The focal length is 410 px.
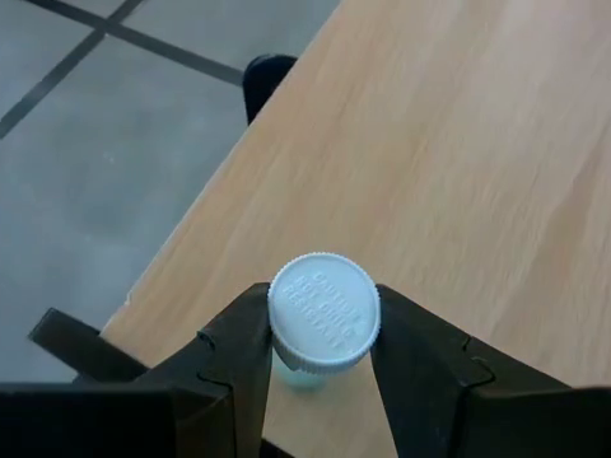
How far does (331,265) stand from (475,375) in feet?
0.132

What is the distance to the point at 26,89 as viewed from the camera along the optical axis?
1.472 meters

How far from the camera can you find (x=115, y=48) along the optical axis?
5.059ft

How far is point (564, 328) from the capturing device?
0.141 metres

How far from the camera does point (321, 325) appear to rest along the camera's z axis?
8.9 cm

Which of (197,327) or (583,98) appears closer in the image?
(197,327)

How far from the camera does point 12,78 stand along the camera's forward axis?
1500mm

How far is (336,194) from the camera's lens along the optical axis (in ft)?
0.544

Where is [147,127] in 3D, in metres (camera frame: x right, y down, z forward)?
(-0.538, -0.343, 1.376)

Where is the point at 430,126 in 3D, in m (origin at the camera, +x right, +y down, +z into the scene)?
(0.054, -0.044, 0.179)

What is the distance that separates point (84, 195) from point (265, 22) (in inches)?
36.95

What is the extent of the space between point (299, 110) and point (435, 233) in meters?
0.081

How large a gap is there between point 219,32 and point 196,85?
0.279m

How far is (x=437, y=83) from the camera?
190 millimetres

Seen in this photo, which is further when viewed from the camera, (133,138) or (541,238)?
(133,138)

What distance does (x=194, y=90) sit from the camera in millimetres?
1442

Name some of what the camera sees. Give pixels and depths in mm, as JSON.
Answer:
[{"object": "capped bottle", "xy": [322, 312], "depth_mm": 90}]

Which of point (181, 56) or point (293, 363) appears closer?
point (293, 363)
